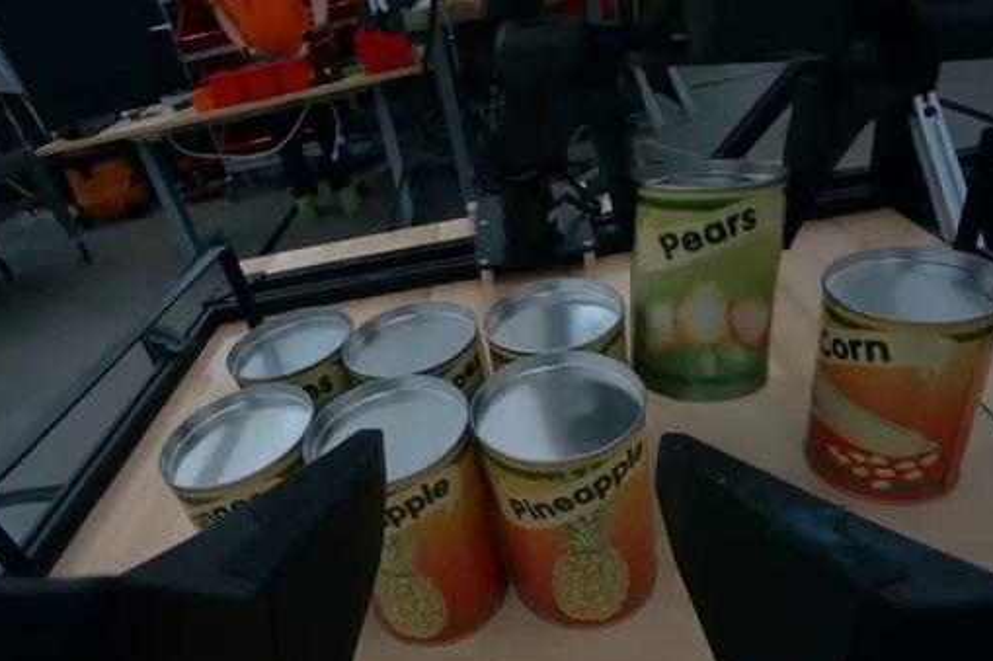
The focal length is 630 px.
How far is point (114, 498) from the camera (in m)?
0.478
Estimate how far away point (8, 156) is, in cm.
326.1
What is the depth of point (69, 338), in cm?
292.0
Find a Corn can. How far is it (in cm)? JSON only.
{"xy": [904, 371], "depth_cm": 25.4}
